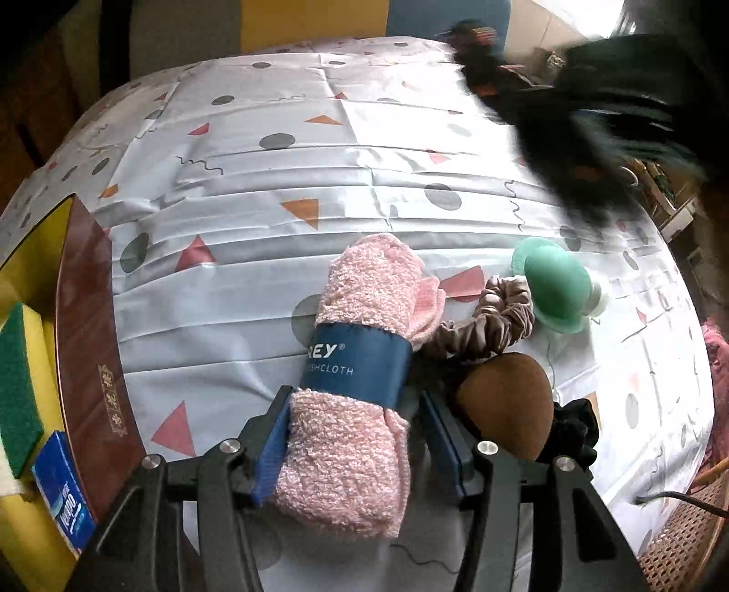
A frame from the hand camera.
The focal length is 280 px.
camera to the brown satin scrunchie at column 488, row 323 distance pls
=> 11.5 cm
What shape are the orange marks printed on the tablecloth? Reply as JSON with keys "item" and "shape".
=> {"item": "orange tablecloth marks", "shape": "triangle"}
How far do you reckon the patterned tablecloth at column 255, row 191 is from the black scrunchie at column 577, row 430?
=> 23.3 cm
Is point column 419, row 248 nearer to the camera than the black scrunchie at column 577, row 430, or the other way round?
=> the black scrunchie at column 577, row 430
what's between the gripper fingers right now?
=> a rolled pink washcloth
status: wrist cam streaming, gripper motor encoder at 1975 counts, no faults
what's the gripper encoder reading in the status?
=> 1975 counts
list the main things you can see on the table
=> rolled cloth, scrunchies, green rounded item, brown rounded item, box with sponge
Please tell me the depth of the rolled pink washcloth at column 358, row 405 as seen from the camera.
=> 9.0 cm
